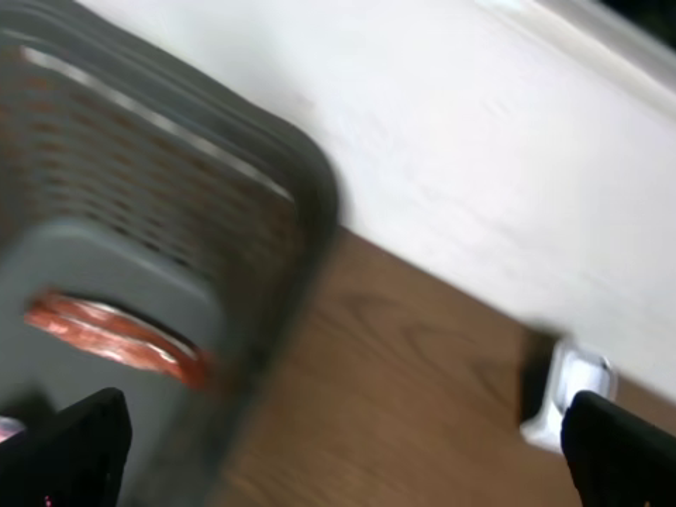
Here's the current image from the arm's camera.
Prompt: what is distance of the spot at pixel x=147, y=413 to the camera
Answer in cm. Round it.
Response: Approximately 44cm.

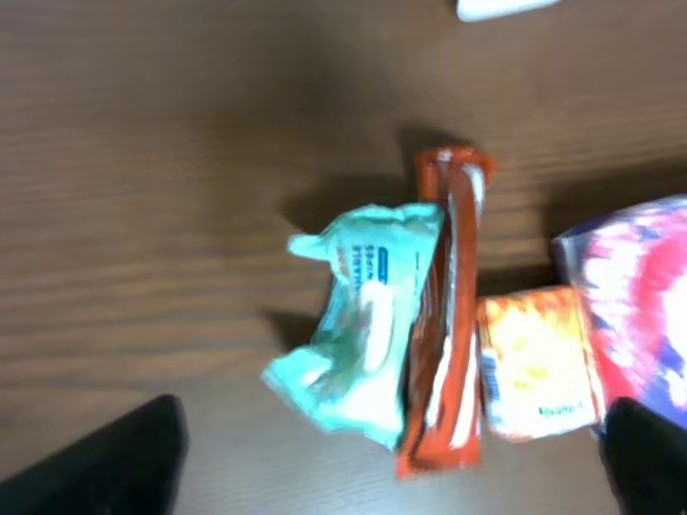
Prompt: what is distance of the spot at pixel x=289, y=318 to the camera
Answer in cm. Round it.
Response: Approximately 25cm.

